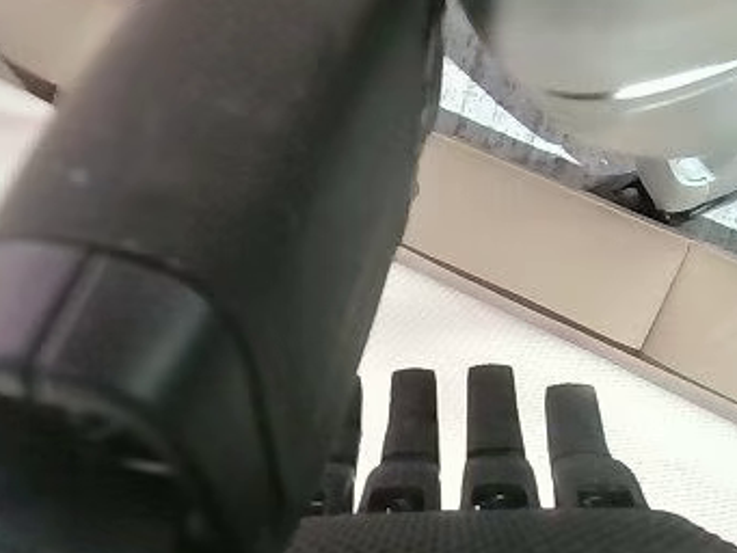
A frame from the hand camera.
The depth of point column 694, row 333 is 14.0 in.
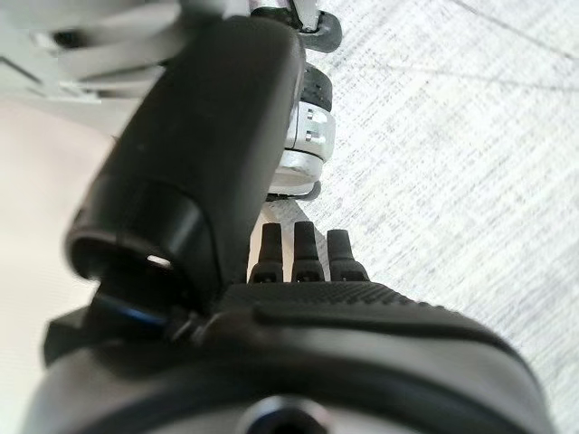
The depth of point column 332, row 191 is 21.0 in.
